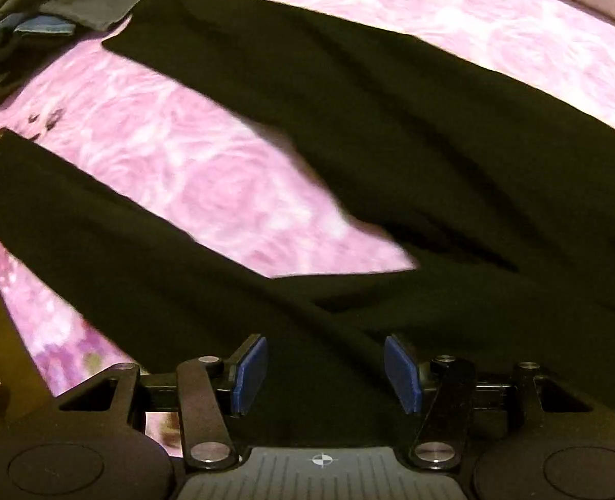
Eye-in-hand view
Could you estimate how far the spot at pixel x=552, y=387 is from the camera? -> 7.1cm
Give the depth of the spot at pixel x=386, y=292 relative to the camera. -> 21.8cm
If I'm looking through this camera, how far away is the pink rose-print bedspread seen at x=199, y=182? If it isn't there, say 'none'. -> 28.6cm
